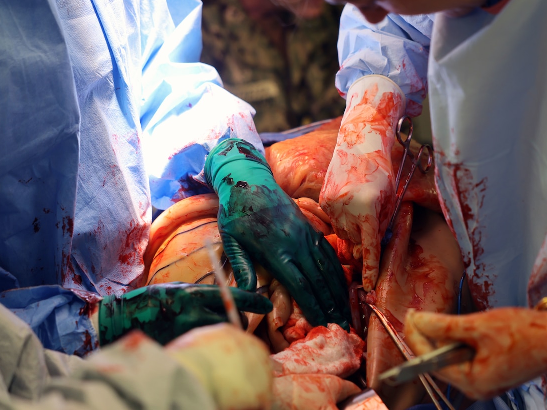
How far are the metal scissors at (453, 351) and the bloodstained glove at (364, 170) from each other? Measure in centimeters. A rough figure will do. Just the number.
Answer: 28
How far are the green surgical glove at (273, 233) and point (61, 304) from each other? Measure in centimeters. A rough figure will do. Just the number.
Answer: 23
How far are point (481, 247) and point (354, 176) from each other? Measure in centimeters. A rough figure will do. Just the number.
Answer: 15
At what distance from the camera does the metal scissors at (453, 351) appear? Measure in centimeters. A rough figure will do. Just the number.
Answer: 67
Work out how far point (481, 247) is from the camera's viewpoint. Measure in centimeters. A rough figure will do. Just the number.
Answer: 82
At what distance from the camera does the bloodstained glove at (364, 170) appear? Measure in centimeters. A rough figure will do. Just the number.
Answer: 91
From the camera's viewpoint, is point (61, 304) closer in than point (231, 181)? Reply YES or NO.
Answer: YES
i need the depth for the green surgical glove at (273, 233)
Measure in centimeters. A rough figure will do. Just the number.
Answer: 89
